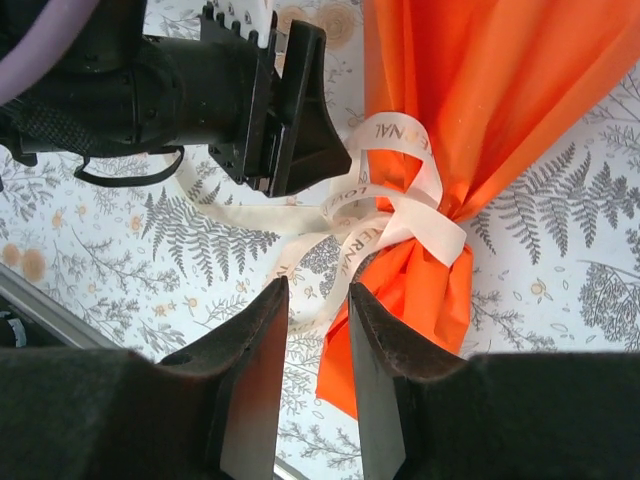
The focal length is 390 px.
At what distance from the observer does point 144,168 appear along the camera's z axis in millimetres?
414

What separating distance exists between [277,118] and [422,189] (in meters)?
0.10

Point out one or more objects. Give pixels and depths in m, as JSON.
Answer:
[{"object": "narrow waist", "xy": [400, 200], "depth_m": 0.258}, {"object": "cone", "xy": [480, 90], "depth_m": 0.230}]

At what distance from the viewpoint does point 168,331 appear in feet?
1.33

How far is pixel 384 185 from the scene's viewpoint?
282 millimetres

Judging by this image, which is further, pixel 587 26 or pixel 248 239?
pixel 248 239

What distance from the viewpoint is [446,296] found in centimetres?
26.8

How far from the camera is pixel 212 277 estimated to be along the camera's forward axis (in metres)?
0.39

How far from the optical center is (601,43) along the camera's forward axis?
22.2cm

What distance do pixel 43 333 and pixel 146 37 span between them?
422 mm

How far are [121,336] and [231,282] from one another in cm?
15.3

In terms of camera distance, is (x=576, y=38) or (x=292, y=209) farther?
(x=292, y=209)

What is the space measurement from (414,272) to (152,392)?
0.24 m

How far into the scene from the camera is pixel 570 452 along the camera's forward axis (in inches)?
1.17

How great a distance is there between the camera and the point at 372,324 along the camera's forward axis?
0.10m

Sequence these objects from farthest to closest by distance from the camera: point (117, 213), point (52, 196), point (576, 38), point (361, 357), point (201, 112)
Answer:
point (52, 196) > point (117, 213) > point (576, 38) > point (201, 112) > point (361, 357)

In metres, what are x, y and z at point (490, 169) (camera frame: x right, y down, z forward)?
(0.112, -0.046, 0.260)

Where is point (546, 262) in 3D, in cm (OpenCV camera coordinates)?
(16.8, 1.8, 29.3)
